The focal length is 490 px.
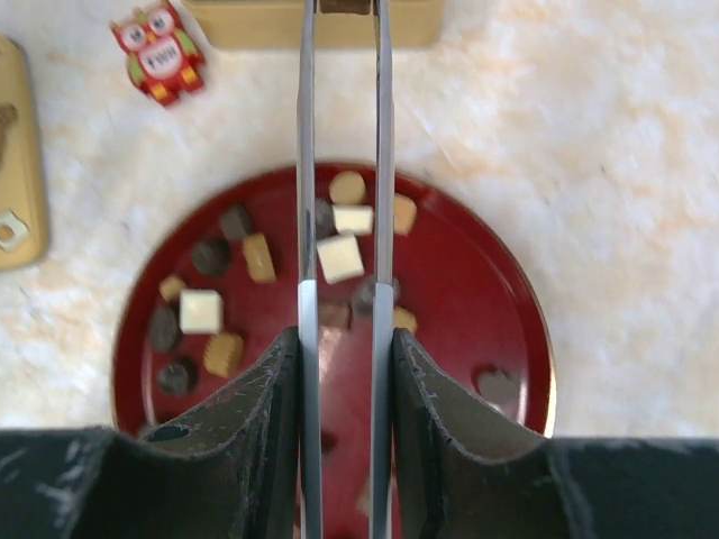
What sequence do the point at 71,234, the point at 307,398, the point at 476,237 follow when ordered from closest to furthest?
1. the point at 307,398
2. the point at 476,237
3. the point at 71,234

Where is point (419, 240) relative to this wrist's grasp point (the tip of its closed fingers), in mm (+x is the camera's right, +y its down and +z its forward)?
(46, -42, 201)

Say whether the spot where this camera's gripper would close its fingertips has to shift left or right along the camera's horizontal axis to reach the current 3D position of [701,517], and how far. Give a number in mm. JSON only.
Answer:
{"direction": "right", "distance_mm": 25}

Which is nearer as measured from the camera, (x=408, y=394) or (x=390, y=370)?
(x=408, y=394)

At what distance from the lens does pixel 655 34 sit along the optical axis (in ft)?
1.148

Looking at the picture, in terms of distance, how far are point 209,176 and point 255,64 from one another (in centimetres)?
9.3

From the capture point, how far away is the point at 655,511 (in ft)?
0.101

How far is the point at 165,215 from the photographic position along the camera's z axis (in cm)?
37.0

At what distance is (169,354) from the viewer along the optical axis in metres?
0.355

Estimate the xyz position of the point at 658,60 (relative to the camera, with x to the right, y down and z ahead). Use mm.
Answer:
(218, -152, 349)

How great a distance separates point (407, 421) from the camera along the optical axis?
0.087 m

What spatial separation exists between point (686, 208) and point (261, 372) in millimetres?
354

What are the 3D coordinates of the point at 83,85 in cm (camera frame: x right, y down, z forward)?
(-21.7, -14.4, 38.0)

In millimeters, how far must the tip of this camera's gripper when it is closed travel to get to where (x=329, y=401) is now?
213

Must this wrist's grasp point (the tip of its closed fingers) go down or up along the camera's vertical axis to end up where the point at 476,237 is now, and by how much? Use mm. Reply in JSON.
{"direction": "up", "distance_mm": 44}

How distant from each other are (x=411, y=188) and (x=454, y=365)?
128 mm

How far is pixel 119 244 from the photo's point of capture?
0.371 metres

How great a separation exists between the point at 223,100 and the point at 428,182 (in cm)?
16.9

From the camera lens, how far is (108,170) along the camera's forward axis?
375mm

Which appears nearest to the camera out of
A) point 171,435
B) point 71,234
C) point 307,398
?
point 171,435

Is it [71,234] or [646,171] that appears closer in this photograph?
[646,171]

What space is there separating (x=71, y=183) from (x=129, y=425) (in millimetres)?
190

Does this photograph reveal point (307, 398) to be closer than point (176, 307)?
Yes

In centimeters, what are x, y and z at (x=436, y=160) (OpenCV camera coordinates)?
(5.6, -8.0, 35.7)

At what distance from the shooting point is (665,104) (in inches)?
13.64

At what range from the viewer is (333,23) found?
1.108 feet

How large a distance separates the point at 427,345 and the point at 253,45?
0.257 metres
